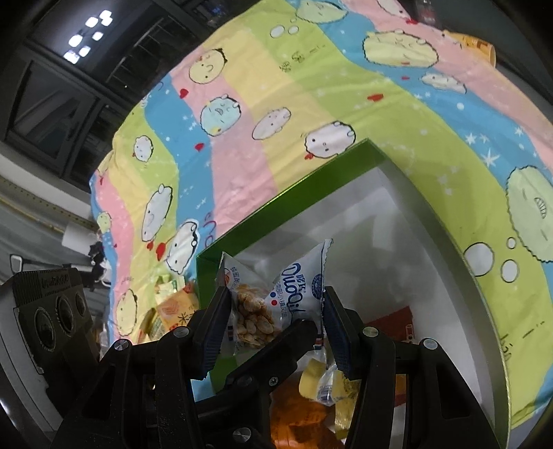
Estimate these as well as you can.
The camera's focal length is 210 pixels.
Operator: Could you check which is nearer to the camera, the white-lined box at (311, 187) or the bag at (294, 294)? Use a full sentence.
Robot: From the camera's viewpoint, the closer of the white-lined box at (311, 187) and the bag at (294, 294) is the bag.
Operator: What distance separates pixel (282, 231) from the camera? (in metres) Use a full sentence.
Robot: In this image, the depth of pixel (282, 231) is roughly 0.216 metres.
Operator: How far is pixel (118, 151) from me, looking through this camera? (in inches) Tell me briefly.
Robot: Pixel (118, 151) lies at roughly 19.4 inches from the camera.
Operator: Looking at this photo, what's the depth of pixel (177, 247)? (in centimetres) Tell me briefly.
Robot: Along the camera's viewing axis, pixel (177, 247) is 38.3 centimetres out.
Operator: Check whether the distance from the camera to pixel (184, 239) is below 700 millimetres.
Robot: yep
